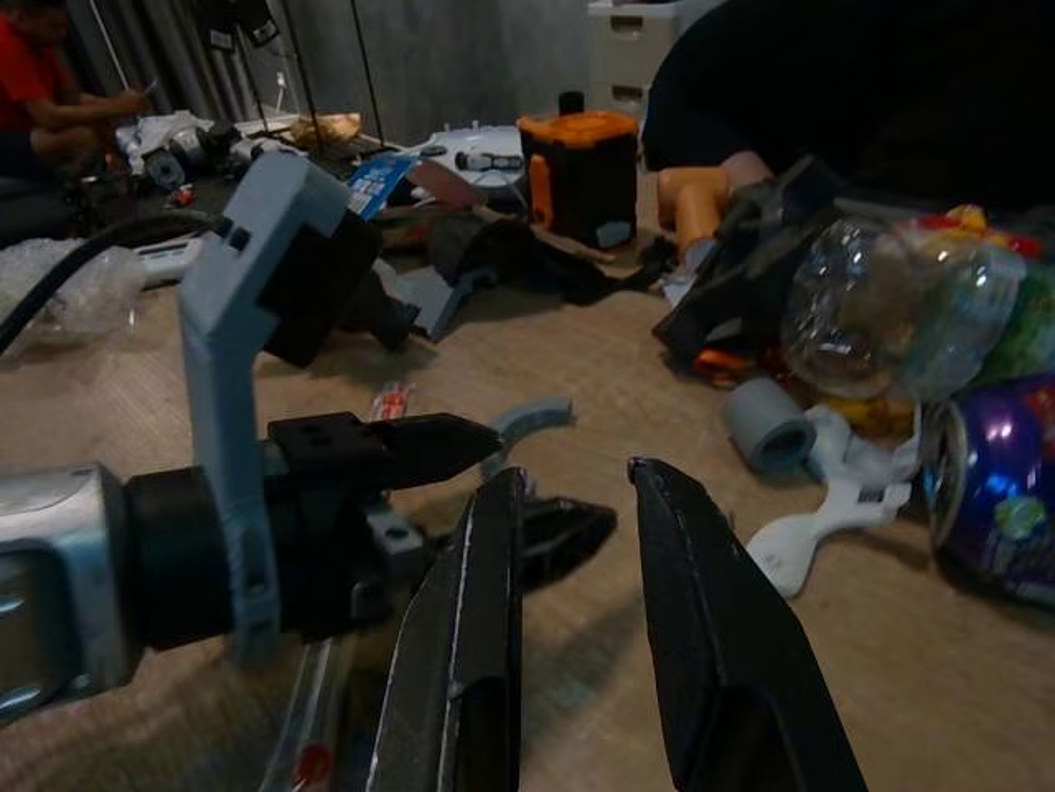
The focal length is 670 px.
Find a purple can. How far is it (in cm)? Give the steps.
Location: (986, 438)
Opposite edges: (989, 388), (989, 586)
Size in pixels = 586 - 388 = 198 px
Actual size ≈ 6.6 cm
Depth = focal length × actual size / size in pixels = 670 × 6.6 / 198 = 22.3 cm
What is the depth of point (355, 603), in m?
0.183
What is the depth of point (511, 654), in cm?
7.0
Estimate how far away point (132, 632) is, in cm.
16.7
